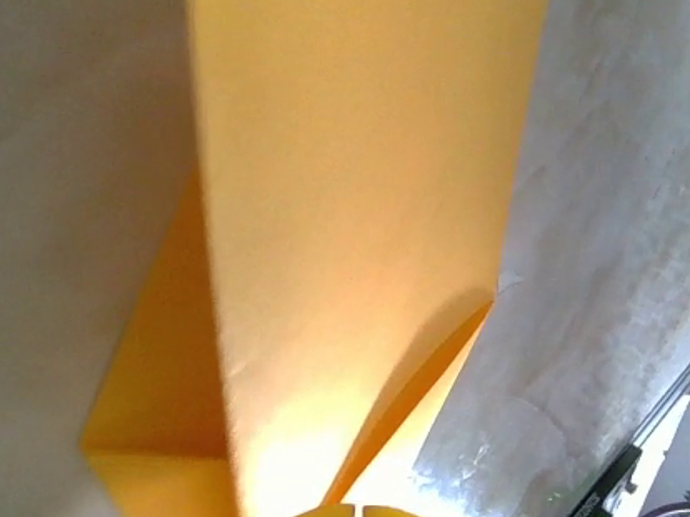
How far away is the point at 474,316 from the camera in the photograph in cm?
16.2

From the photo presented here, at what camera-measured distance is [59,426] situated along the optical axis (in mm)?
82

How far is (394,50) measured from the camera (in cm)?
10.0

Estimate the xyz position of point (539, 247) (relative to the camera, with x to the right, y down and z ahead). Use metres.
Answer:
(0.054, -0.003, 0.181)

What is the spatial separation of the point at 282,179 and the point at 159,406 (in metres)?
0.036

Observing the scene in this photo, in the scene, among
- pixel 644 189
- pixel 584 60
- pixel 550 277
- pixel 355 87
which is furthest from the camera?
pixel 644 189

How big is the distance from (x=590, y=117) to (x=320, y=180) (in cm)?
10.4

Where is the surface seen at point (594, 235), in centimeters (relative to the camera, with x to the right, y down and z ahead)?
(8.2, -0.7, 21.4)

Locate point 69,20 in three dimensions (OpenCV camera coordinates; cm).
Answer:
(-2.7, -2.3, 6.5)

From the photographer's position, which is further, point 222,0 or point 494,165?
point 494,165

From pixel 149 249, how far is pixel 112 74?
22 mm

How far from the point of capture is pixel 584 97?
16.4 centimetres

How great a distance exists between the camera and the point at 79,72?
2.66 inches

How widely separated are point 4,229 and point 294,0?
43 millimetres

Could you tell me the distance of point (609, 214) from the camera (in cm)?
21.8

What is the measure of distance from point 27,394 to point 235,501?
0.139 ft

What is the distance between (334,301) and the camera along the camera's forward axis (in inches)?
4.35

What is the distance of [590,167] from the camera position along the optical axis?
18.7cm

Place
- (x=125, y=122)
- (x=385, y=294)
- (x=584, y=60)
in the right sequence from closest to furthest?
1. (x=125, y=122)
2. (x=385, y=294)
3. (x=584, y=60)

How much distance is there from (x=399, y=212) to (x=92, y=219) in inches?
2.25

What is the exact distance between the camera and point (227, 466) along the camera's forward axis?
0.334 ft

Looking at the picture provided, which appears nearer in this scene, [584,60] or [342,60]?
[342,60]

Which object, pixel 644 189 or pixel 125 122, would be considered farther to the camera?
pixel 644 189
